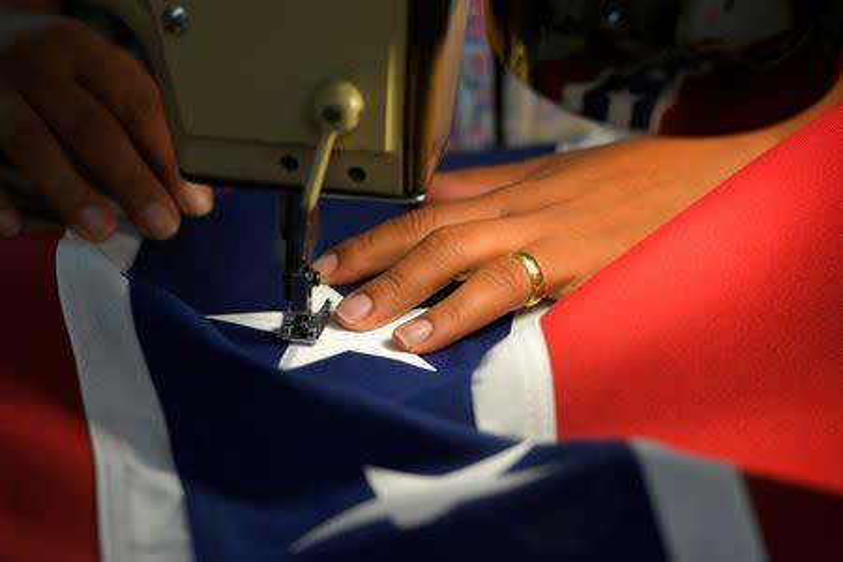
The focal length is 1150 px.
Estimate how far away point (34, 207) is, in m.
0.510
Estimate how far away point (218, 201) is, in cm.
53.5
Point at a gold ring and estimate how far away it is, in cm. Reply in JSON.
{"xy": [534, 278], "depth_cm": 45.8}
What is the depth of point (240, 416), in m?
0.392
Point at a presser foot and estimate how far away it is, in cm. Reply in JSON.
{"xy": [304, 325], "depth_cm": 43.8}
